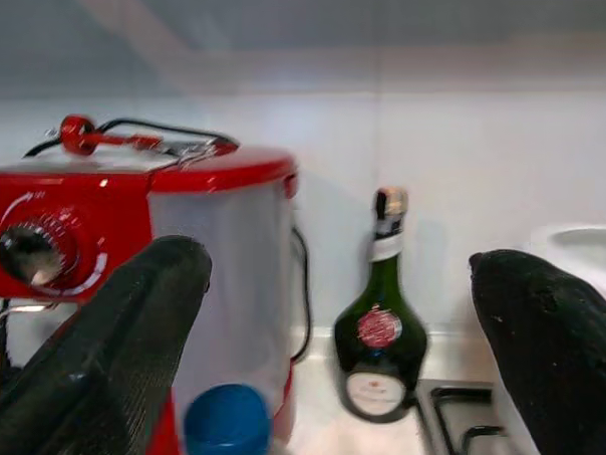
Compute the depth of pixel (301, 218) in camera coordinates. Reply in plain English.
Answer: Pixel (301, 218) sits about 48.1 centimetres away.
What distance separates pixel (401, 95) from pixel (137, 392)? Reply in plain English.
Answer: Around 42.7 centimetres, point to point.
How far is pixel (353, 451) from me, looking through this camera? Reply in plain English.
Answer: Looks like 38.7 centimetres.
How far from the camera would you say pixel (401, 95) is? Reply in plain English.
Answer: It's 43.5 centimetres away.
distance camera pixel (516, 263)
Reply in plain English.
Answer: Estimated at 8.5 centimetres.
